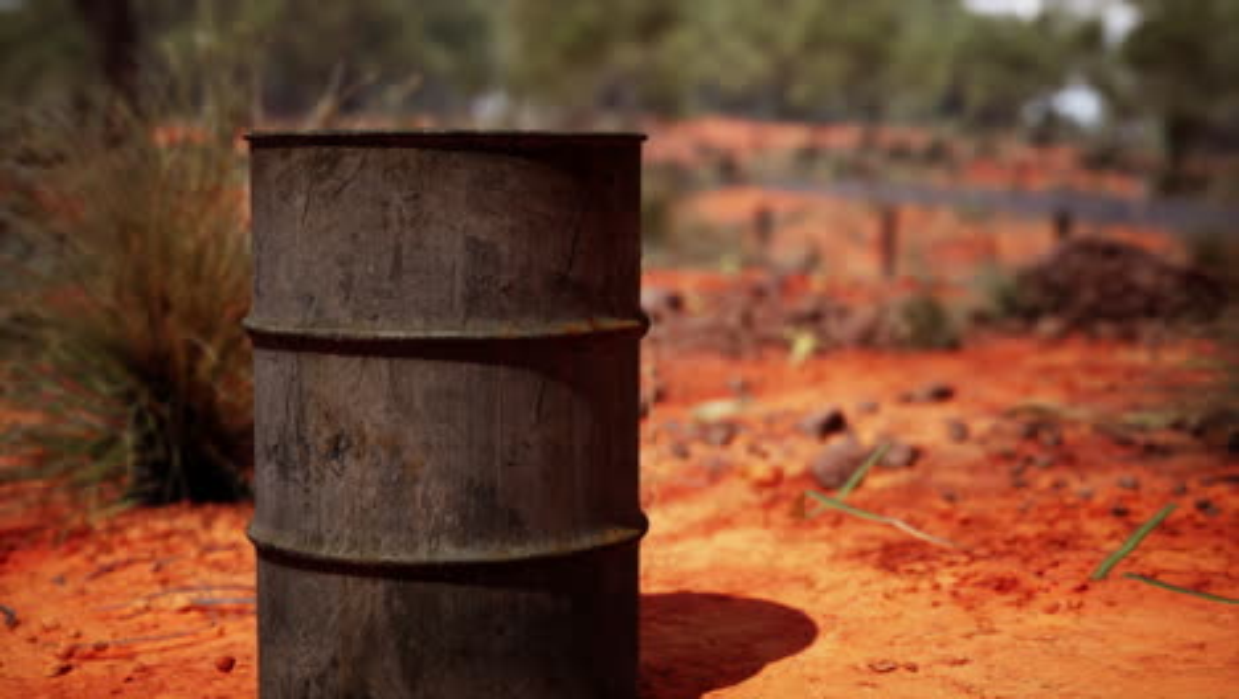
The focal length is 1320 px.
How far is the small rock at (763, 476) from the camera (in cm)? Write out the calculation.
Endpoints: (744, 475), (783, 475)
True size ≈ 16.0 cm
Size in pixels = 783 − 744 = 39 px
Depth = focal length × true size / size in pixels = 1320 × 16.0 / 39 = 541.5 cm
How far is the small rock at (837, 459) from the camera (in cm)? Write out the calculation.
Endpoints: (858, 439), (816, 484)
True size ≈ 24.3 cm
Size in pixels = √((858 − 816)² + (484 − 439)²) = 62 px
Depth = focal length × true size / size in pixels = 1320 × 24.3 / 62 = 517.4 cm
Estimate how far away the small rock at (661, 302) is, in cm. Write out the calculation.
Endpoints: (642, 303), (685, 303)
True size ≈ 31.6 cm
Size in pixels = 685 − 642 = 43 px
Depth = focal length × true size / size in pixels = 1320 × 31.6 / 43 = 970.0 cm
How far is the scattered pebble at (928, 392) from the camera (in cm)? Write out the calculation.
Endpoints: (901, 395), (955, 390)
True size ≈ 27.5 cm
Size in pixels = √((955 − 901)² + (395 − 390)²) = 54 px
Depth = focal length × true size / size in pixels = 1320 × 27.5 / 54 = 672.2 cm
